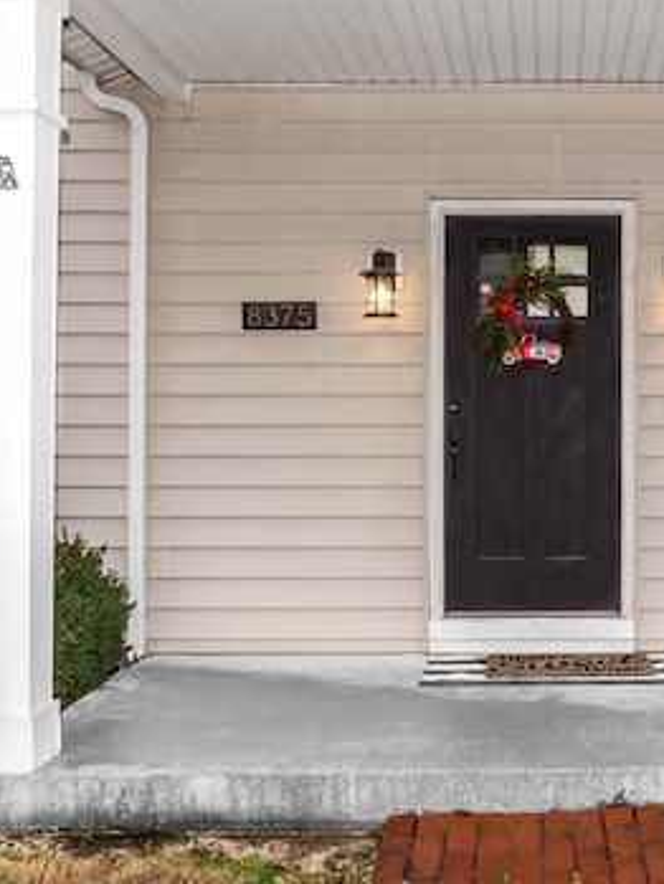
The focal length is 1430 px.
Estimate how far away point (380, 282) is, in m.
6.41
